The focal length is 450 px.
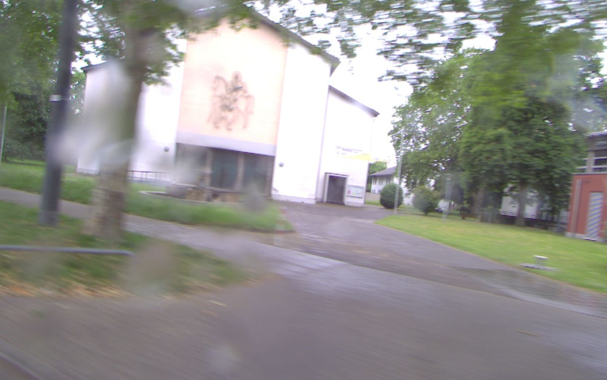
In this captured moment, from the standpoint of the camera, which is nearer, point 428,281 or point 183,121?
point 428,281

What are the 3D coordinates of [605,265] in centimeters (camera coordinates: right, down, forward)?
(948, 229, 1387)

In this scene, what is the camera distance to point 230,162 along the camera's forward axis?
3744cm

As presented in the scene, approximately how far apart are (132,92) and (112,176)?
4.13 feet

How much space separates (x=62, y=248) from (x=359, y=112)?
41.4 metres

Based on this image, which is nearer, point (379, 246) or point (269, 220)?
point (379, 246)

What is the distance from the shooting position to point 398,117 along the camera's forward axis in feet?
209

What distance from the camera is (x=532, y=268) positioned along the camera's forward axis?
490 inches

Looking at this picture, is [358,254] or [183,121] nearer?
[358,254]

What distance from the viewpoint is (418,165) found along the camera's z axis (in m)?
52.0

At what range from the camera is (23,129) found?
4127 centimetres

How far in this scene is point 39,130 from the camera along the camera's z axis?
4240cm

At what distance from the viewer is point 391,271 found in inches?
365

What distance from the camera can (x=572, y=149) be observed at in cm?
3121

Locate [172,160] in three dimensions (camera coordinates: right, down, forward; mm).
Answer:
(-10541, -2296, 35949)

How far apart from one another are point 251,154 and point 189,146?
5.16m

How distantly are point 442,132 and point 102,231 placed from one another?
47.8 m

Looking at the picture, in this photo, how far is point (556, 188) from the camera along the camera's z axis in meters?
33.7

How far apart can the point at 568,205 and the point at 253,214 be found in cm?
2777

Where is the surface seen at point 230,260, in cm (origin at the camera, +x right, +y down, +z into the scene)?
(-132, 124, 807)

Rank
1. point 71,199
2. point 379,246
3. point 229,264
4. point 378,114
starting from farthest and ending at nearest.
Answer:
1. point 378,114
2. point 71,199
3. point 379,246
4. point 229,264

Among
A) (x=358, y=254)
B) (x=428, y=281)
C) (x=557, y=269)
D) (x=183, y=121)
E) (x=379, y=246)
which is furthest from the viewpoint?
(x=183, y=121)

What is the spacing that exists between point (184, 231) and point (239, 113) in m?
26.6
